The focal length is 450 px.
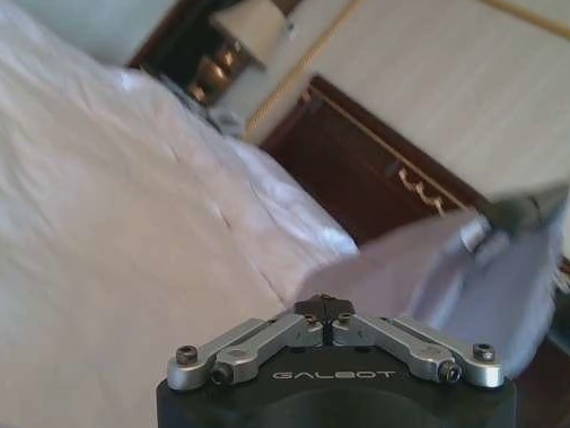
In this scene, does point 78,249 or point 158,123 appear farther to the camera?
point 158,123

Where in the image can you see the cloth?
(476, 291)

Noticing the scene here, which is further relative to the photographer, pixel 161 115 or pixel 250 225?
pixel 161 115

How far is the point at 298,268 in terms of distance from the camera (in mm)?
1045

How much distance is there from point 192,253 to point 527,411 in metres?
1.422

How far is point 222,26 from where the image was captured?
2525 millimetres

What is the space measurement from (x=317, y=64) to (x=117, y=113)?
164.1 cm

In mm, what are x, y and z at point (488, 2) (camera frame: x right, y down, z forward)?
(999, -1039, 2127)

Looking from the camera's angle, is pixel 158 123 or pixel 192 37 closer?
pixel 158 123

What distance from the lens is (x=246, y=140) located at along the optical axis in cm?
270.4

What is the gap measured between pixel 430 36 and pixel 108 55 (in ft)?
8.401

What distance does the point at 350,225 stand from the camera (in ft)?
7.000

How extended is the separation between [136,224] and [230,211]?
41.4cm

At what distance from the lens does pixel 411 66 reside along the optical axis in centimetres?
225.5

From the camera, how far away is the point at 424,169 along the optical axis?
1.999 metres

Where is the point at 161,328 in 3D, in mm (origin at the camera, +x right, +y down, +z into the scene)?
(-157, 145, 573)

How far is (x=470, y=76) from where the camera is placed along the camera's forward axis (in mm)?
2073

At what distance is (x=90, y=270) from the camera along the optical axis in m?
0.565
